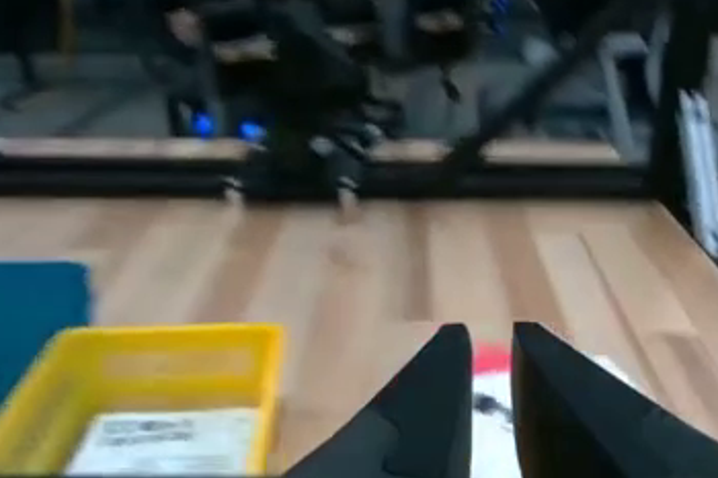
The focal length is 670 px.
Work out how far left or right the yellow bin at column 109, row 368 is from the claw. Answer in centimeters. 17.4cm to the left
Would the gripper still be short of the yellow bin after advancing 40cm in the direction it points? No
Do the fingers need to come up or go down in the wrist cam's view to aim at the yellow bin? Down
